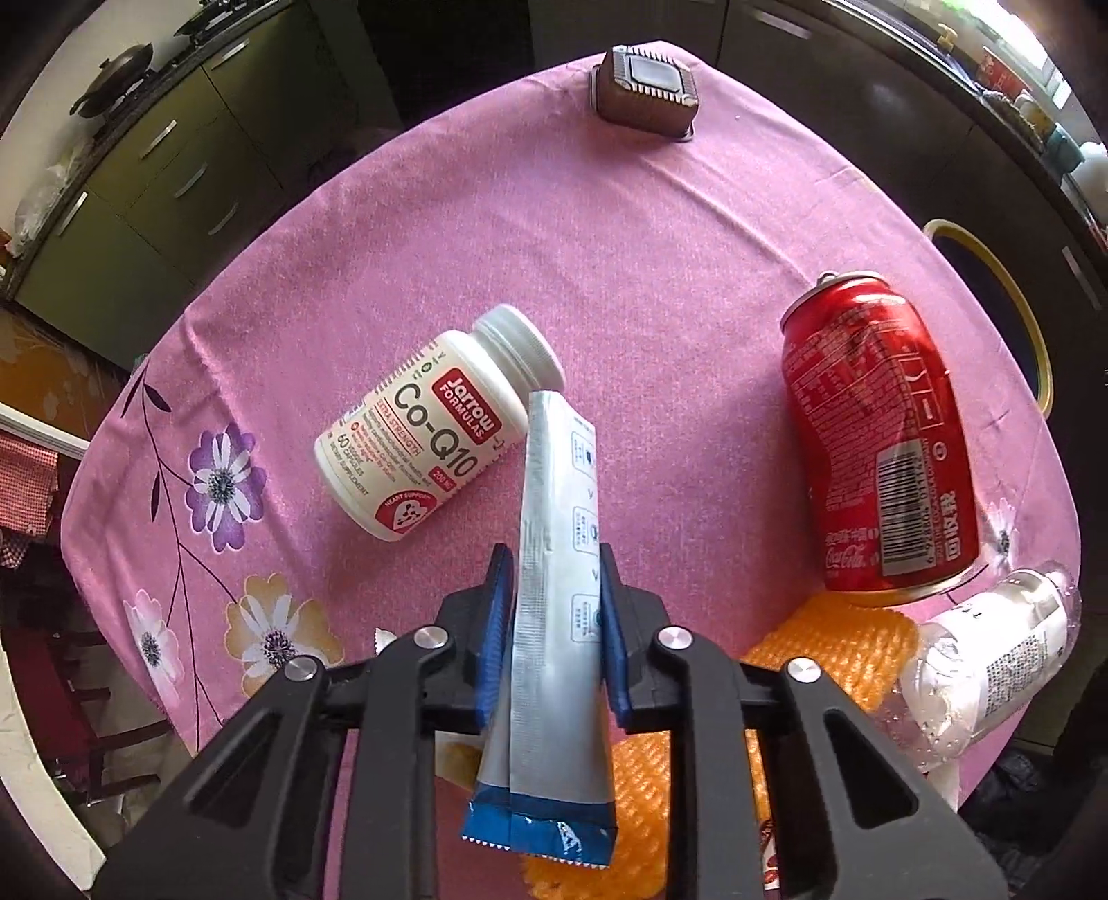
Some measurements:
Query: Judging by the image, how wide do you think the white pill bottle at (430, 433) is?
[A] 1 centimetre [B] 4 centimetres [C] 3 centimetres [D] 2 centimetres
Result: B
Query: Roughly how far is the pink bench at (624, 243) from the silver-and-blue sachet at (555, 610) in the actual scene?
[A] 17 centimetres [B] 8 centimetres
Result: A
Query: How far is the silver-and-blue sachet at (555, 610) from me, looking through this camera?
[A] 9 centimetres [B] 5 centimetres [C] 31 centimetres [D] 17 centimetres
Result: A
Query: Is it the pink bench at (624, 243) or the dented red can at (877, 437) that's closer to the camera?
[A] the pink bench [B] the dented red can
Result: B
